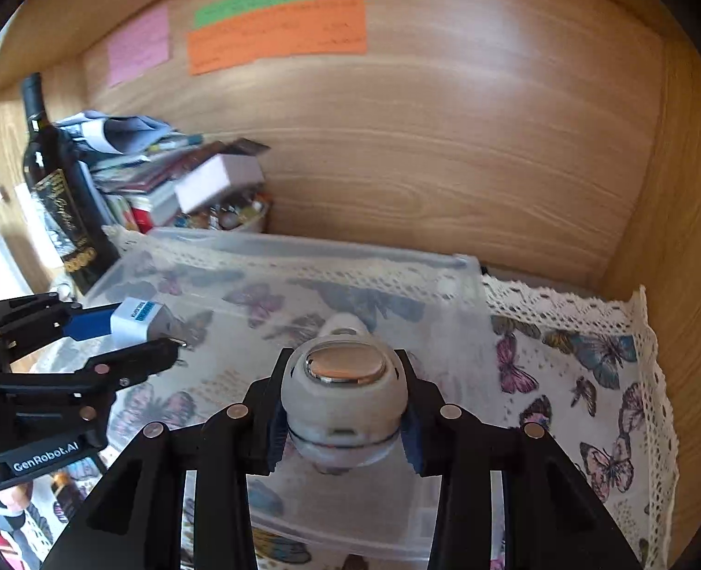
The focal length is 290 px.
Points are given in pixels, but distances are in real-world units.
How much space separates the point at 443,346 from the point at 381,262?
8.8 centimetres

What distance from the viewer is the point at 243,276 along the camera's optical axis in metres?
0.262

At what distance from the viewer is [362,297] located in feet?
0.794

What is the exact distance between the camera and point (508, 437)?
66 millimetres

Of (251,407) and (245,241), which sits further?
(245,241)

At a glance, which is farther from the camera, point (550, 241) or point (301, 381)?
point (550, 241)

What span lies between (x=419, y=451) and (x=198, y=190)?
11.16 inches

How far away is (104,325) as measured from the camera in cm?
12.1

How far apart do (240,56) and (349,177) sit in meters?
0.184

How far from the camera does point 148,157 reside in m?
0.204

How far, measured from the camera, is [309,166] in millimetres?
285

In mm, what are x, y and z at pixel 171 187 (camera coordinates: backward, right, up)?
(-249, -190, 105)

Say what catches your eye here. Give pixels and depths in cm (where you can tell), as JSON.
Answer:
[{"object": "butterfly-print cloth", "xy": [580, 366], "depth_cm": 18.0}, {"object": "chrome button", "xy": [344, 366], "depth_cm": 9.0}, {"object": "dark wine bottle", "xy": [57, 186]}]

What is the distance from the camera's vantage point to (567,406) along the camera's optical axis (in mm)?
155

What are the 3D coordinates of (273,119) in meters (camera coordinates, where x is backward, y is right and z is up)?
(-0.257, -0.080, 0.174)

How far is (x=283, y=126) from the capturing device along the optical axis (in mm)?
261

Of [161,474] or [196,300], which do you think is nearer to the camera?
[161,474]

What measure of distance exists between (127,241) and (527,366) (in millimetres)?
418
